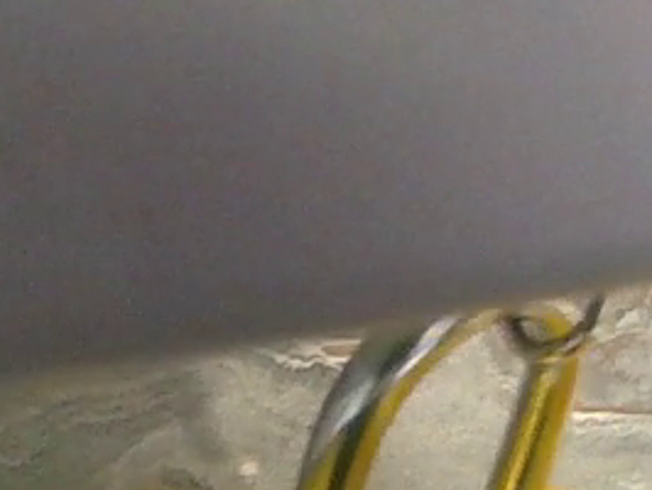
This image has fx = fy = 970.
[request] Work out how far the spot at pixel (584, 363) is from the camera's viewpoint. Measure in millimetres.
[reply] Close to 117mm.
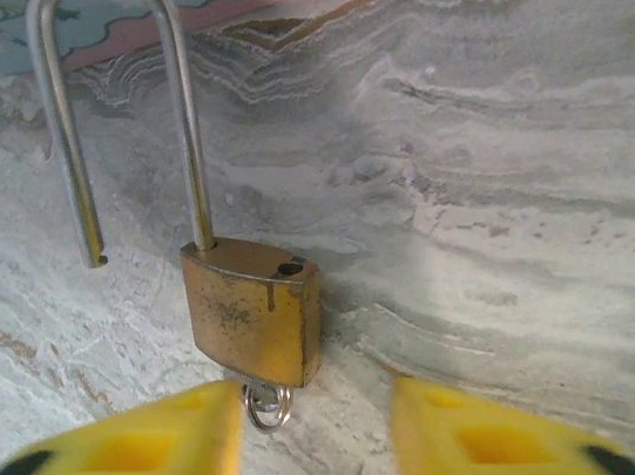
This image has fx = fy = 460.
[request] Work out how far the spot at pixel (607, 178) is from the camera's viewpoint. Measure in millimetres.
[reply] Close to 75mm.
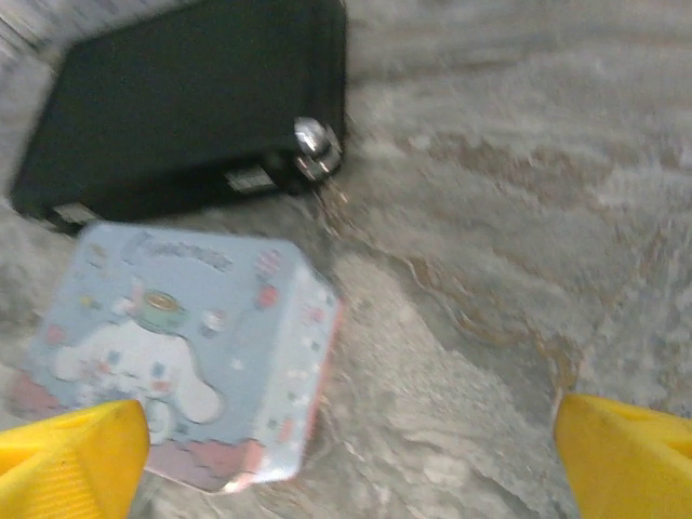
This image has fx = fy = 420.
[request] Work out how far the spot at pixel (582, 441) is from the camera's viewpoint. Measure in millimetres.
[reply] Close to 85mm.
